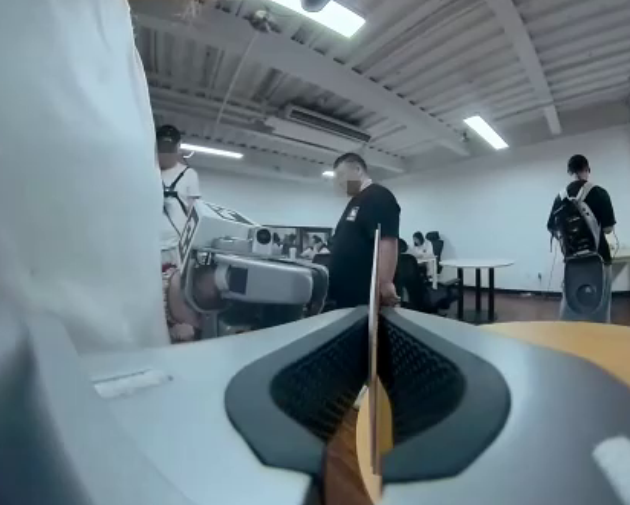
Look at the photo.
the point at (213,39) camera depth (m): 1.50
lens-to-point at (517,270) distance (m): 3.05
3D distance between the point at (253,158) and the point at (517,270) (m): 5.75
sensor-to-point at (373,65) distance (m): 1.96
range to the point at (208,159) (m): 4.52
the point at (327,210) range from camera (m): 6.06
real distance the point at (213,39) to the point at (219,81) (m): 1.15
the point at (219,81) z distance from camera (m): 2.53
